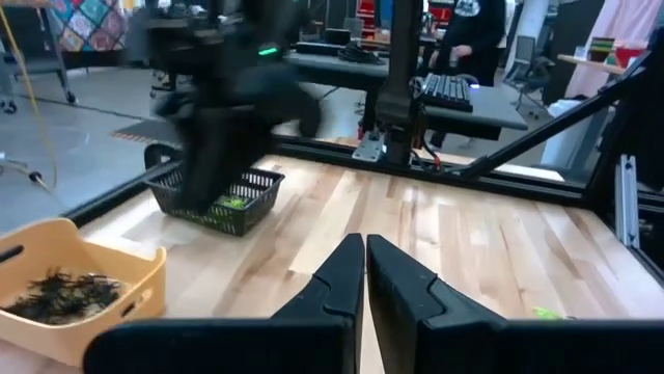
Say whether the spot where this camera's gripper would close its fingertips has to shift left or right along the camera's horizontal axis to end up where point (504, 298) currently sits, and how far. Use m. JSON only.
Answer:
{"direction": "right", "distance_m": 0.181}

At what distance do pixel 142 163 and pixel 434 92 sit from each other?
2.264m

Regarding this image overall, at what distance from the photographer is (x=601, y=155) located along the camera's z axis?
22.18 inches

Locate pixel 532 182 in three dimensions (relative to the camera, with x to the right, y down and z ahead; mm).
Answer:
(381, -15, 643)

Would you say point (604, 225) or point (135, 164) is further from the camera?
point (135, 164)

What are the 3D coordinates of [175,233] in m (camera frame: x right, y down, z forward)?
(-0.204, 0.055, 0.430)

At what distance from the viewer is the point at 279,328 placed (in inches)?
1.36

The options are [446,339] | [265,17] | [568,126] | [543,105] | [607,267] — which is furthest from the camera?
[543,105]

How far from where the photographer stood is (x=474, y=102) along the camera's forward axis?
1.019 meters

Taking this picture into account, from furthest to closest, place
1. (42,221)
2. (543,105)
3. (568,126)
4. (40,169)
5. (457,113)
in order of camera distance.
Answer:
(543,105) > (40,169) > (457,113) > (568,126) > (42,221)

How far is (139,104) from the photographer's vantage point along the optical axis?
12.363 feet

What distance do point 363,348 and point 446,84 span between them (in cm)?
98.5

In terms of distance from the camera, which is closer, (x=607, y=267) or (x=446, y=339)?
(x=446, y=339)

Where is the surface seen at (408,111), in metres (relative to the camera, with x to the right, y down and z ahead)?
(0.128, -0.137, 0.589)

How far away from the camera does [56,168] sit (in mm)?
2289

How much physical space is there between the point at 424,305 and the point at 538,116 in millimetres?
5222

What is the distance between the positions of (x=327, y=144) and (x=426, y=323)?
674mm

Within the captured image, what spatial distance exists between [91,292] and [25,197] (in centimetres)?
226.8

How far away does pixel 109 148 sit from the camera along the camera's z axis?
8.801 feet

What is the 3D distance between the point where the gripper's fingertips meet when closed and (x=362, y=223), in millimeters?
383

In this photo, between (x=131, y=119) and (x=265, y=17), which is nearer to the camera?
(x=265, y=17)

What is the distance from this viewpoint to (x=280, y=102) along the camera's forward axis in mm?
209

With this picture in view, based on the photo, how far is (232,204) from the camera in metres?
0.491

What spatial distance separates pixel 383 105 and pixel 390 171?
128mm

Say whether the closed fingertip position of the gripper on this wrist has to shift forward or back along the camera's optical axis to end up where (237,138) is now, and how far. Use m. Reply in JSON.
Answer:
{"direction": "forward", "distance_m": 0.130}

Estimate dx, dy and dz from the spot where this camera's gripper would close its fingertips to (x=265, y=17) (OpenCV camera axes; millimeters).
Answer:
(-66, -158, 159)

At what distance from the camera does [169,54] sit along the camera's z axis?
21.7cm
